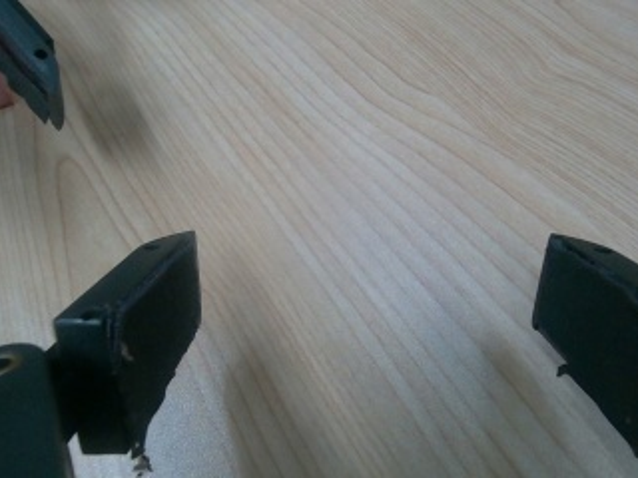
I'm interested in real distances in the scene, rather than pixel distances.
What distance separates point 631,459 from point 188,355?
0.352ft

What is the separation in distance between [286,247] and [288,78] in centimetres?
8.2

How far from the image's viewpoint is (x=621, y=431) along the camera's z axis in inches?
2.79

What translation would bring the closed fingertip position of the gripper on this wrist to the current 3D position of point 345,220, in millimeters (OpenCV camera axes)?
(-2, -12, 24)

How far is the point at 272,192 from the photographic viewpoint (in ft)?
0.473

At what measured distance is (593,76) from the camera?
0.167 m

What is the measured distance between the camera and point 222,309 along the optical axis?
0.398 feet

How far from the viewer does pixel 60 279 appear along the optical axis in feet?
0.427

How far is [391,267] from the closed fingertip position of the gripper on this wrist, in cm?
1.7

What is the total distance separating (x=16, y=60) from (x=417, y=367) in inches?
5.37

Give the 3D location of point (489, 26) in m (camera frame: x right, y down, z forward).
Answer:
(0.075, -0.094, 0.190)

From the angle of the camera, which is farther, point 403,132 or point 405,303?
point 403,132

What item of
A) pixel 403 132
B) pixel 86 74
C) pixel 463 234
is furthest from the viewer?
pixel 86 74

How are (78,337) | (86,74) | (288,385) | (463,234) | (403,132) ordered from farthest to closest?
(86,74), (403,132), (463,234), (288,385), (78,337)

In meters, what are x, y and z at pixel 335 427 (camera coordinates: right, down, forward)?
(0.004, 0.045, 0.103)

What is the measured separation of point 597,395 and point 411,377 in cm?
4.2

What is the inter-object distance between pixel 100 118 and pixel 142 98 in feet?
0.059

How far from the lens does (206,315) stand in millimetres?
121

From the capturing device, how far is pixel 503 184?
14.0 cm

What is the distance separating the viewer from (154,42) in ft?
0.649

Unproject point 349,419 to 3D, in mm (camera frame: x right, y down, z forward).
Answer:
(7, 43, 103)

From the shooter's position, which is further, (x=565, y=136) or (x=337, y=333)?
(x=565, y=136)

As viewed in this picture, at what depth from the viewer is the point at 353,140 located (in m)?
0.155

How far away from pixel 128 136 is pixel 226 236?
0.064 meters

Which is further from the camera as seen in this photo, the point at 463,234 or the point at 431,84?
the point at 431,84

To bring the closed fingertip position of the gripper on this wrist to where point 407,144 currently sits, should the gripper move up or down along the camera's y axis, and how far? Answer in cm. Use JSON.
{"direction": "up", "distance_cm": 4.0}

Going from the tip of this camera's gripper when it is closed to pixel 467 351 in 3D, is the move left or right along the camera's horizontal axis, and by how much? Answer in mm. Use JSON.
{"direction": "right", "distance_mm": 28}
